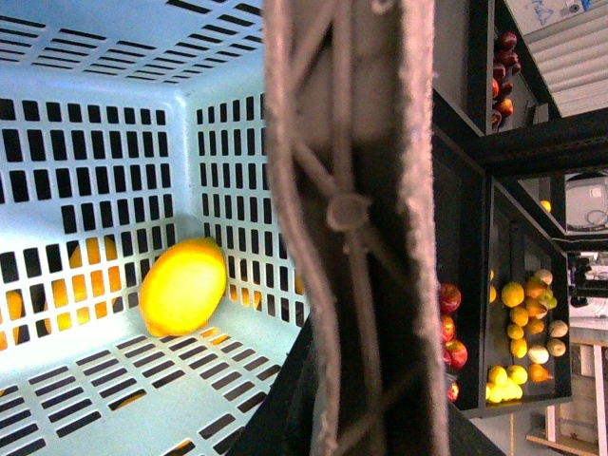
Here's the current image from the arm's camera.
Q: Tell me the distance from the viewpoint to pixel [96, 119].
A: 0.265 meters
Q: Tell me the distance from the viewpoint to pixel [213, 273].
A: 0.232 meters
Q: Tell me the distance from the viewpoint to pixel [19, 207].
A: 0.233 meters
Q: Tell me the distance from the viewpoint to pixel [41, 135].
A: 0.246 meters
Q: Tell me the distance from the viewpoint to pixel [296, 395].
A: 0.065 meters
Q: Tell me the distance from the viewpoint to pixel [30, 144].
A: 0.243 meters
